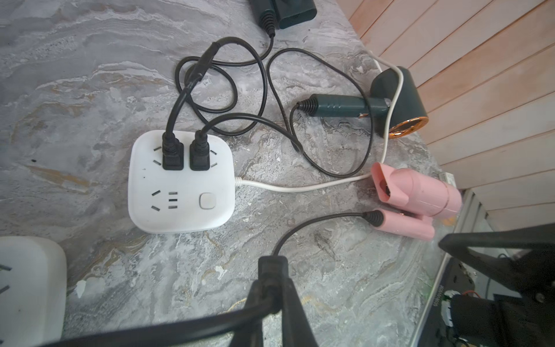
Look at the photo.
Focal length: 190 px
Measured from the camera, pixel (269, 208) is 0.25 m away.
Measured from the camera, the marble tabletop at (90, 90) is 0.20 m away.
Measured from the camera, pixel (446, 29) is 0.40 m away.
